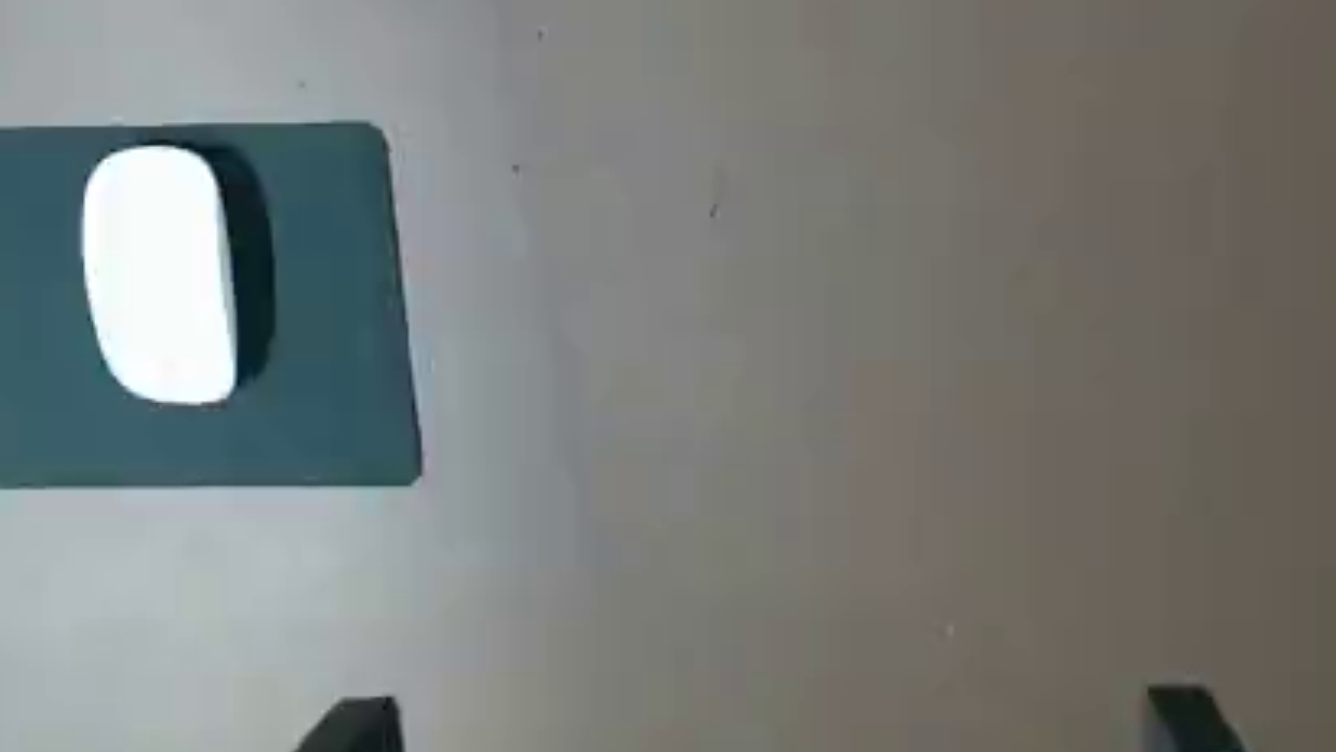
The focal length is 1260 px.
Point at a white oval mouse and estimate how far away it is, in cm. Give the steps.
Pixel: (154, 231)
Opposite edges: (149, 146), (166, 401)
Apparent span = sqrt((166 - 149)^2 + (401 - 146)^2) = 256 px
Physical span: about 11.1 cm
Distance = focal length * physical span / apparent span = 1260 * 11.1 / 256 = 54.6 cm
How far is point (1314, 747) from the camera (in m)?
0.574
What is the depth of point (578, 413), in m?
0.553
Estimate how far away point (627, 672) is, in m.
0.580
